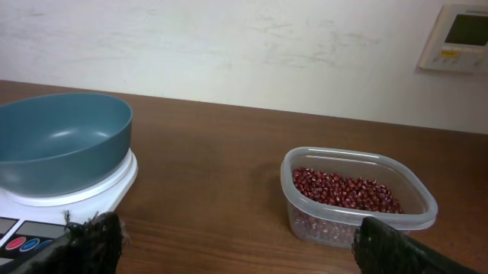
Input: What's the spacing between the jaw tips and the bowl near (65, 130)? (Unit: cm) Roughly is fine.
Output: Something like 37 cm.
Input: Find the depth of the scale near (33, 221). (Unit: cm) Roughly is fine.
Output: It's roughly 26 cm from the lens.
Input: how much left or right till im lined up with the scale near (33, 221)
(Unit: cm) Roughly is fine.
Output: Roughly 22 cm to the left.
